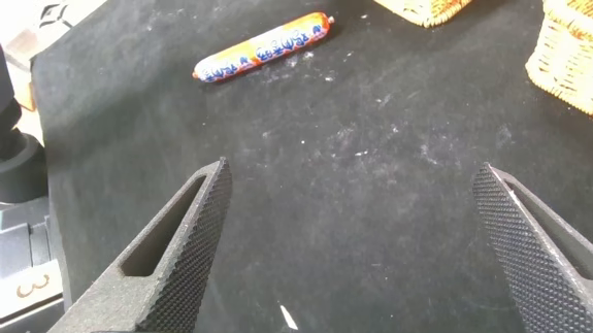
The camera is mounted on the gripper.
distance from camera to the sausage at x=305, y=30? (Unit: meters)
~0.362 meters
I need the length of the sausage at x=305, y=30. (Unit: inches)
~6.9 inches
